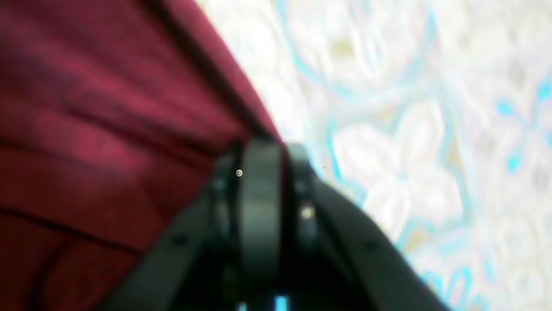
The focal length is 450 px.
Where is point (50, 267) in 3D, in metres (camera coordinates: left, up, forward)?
(0.085, -0.043, 0.165)

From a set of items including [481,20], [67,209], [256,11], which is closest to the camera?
[67,209]

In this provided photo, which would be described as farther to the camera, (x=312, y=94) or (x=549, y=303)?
(x=549, y=303)

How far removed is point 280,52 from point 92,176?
102 mm

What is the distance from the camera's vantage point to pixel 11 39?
16.5 centimetres

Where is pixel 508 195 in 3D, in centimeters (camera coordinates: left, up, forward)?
(-13.2, -2.3, 25.5)

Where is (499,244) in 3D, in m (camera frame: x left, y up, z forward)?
(-0.126, -0.050, 0.251)

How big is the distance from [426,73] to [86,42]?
0.540 feet

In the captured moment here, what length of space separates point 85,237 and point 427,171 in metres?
0.17

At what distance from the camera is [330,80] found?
224mm

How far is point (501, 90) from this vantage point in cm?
25.6

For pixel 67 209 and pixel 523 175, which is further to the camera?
pixel 523 175

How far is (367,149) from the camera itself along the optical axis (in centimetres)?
22.8

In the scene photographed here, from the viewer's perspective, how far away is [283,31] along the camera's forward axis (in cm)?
21.8

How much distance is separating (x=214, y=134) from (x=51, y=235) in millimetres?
73

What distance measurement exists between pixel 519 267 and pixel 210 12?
0.714ft

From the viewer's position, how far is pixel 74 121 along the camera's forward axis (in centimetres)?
17.3

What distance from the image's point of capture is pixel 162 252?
79 millimetres

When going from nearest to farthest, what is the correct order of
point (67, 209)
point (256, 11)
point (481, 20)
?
1. point (67, 209)
2. point (256, 11)
3. point (481, 20)

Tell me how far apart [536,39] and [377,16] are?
0.10 meters

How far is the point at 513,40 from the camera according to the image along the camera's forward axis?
0.26 meters

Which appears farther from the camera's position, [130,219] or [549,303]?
[549,303]

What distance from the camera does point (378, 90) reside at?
0.23 metres
